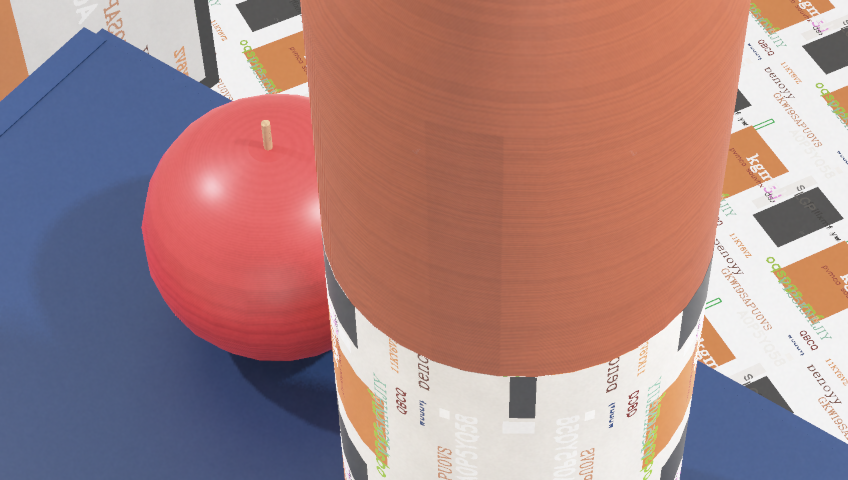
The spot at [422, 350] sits 43.8 cm from the camera.
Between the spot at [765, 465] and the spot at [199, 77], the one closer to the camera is the spot at [765, 465].
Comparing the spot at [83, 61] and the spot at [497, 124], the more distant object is the spot at [83, 61].
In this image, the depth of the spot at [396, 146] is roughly 38.8 cm.
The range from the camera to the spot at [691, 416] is 61.2 cm.
